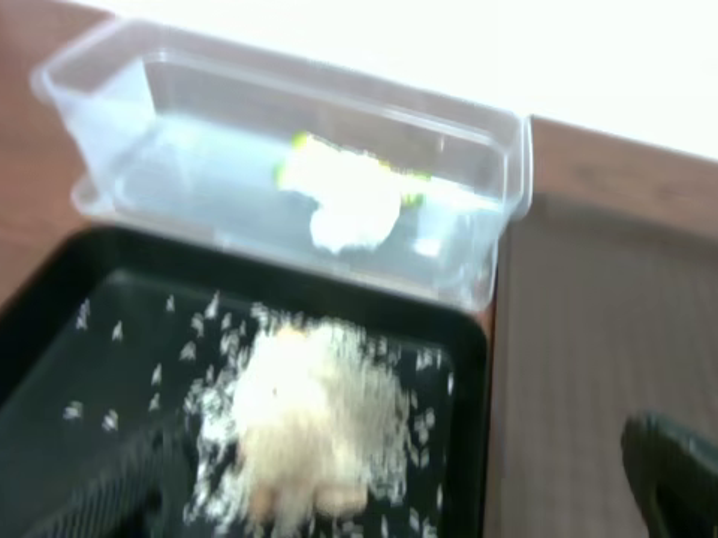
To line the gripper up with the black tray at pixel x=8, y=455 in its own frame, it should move 20.5 cm to the left and 12.3 cm down.
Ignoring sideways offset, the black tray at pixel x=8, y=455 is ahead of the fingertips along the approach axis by 11.0 cm.
